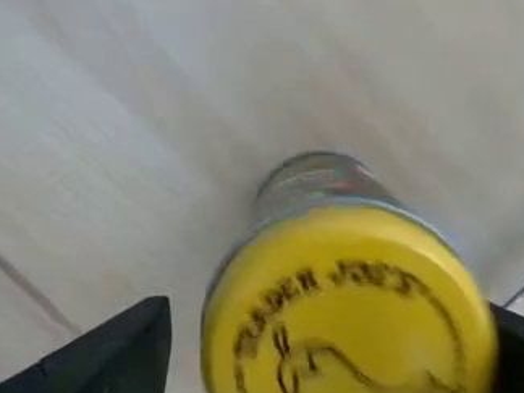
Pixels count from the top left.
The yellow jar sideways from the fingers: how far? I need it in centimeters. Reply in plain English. Roughly 0.2 cm right for the yellow jar.
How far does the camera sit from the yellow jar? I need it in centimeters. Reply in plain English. Roughly 8.3 cm.
